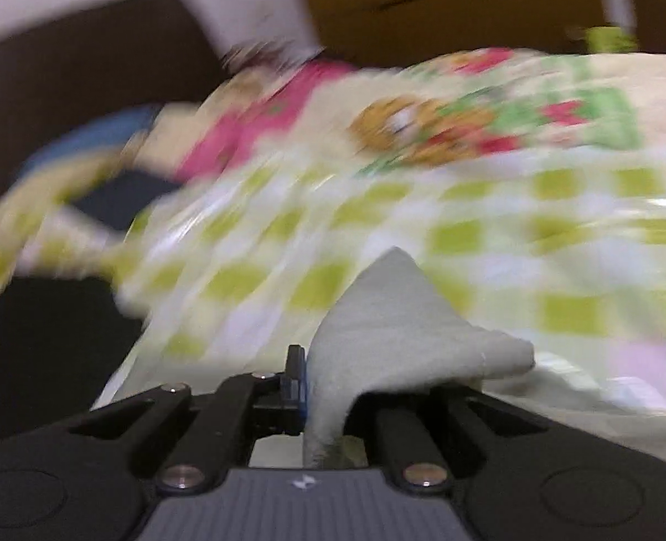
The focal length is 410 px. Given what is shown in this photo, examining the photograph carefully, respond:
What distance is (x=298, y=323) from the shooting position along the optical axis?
1.110ft

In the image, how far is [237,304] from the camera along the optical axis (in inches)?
15.25

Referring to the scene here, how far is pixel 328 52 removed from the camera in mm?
1666

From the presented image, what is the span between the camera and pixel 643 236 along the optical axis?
29.4 centimetres

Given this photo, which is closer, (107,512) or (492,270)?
(107,512)

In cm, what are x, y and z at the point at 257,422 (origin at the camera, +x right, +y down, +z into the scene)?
(-1.7, 3.5, 9.0)

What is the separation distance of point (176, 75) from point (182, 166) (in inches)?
21.99

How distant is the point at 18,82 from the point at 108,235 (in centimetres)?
59.0

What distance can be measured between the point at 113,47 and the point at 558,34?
191.8cm

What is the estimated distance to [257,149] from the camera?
2.365ft

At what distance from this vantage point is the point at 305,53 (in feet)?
5.054

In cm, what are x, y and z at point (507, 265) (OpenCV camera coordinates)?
(15.4, -0.4, 34.2)

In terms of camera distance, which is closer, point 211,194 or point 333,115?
point 211,194

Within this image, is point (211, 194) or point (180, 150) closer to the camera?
point (211, 194)

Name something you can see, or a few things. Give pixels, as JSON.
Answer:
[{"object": "pants", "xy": [392, 323]}]

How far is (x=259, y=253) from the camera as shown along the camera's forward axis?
1.504 feet

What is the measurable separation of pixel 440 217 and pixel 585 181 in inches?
7.06

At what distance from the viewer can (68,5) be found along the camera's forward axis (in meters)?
0.900
